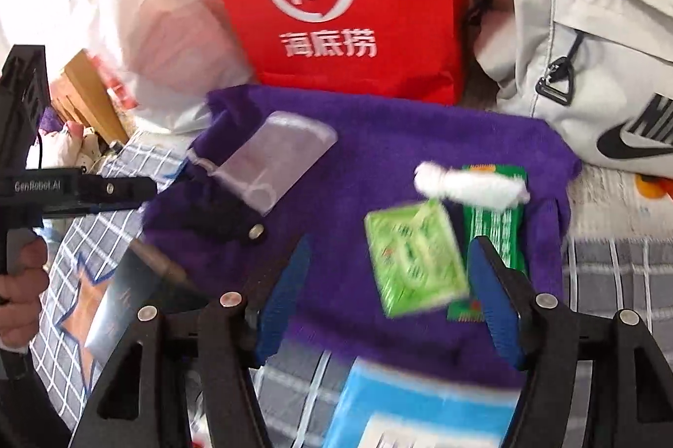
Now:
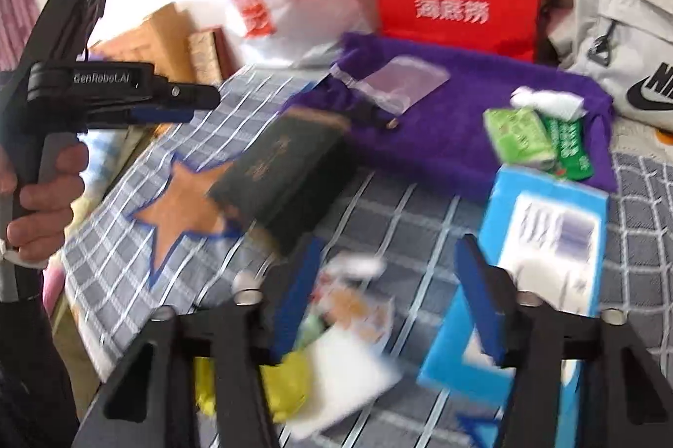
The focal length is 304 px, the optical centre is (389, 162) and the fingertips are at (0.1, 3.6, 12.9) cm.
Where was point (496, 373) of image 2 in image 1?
out of view
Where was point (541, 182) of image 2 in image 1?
[409, 393]
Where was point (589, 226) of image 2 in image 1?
out of view
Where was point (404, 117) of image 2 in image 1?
[272, 218]
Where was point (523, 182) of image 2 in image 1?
[379, 396]
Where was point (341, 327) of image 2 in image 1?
out of view
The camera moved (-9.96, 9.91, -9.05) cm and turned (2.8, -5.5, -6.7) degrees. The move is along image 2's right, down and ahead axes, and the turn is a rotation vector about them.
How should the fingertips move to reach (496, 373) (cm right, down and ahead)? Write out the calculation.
In image 1: out of view, so can't triangulate
Depth by eye ~ 11.8 cm
Right of the camera ~ 5.4 cm
Down from the camera ~ 10.5 cm
Offset = (right, down, depth) - fingertips = (5.4, 10.5, 11.8) - (0.1, 3.6, 12.9) = (5.3, 6.9, -1.1) cm
Between the fingers? no
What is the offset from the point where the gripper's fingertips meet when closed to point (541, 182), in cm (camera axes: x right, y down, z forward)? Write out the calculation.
In image 1: (409, 393)
Lens distortion: too large to triangulate
Depth by eye ~ 19.2 cm
Right of the camera ~ 10.6 cm
Down from the camera ~ 1.4 cm
Offset = (right, down, depth) - fingertips = (10.6, 1.4, 19.2) - (0.1, 3.6, 12.9) = (10.5, -2.2, 6.3) cm
Between the fingers? no
